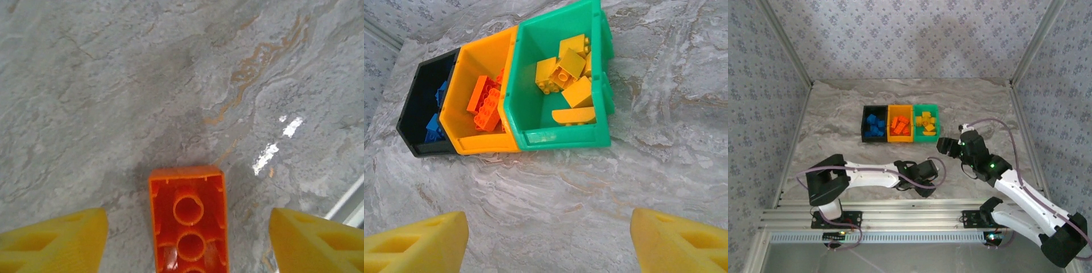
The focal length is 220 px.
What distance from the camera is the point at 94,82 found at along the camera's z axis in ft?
0.366

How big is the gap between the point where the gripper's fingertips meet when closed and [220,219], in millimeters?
15

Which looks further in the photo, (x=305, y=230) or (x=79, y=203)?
(x=79, y=203)

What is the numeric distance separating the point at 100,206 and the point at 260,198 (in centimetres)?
8.3

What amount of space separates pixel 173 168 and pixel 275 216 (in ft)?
0.165

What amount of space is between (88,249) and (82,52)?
0.090m

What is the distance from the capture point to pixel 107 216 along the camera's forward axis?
0.114 meters

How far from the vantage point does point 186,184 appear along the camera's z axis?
0.346 ft

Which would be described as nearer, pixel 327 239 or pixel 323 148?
pixel 327 239

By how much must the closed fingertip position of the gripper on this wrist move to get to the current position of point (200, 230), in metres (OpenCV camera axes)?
(0.006, 0.007, 0.007)

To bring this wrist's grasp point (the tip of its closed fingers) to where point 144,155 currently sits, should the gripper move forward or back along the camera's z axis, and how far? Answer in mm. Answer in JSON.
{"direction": "forward", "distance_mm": 21}

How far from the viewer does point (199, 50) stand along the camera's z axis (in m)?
0.113

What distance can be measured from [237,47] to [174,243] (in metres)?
0.099

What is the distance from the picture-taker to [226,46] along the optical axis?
0.114 meters

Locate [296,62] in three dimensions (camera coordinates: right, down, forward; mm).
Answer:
(58, -39, 116)

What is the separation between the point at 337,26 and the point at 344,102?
1.57 inches

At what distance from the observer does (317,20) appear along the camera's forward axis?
115 millimetres

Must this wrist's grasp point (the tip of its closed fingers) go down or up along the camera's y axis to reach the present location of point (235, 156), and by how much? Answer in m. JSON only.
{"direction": "up", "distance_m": 0.025}

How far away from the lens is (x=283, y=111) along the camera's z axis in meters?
0.116

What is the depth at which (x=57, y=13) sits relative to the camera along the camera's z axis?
0.359 feet

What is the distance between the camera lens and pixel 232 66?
0.114 metres

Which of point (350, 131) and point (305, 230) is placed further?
point (350, 131)

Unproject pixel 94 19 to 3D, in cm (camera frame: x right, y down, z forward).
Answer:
(-4.5, -5.9, 11.1)

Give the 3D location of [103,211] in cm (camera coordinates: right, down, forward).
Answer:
(-3.3, 3.0, 9.1)

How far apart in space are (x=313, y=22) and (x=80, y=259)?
0.149 metres
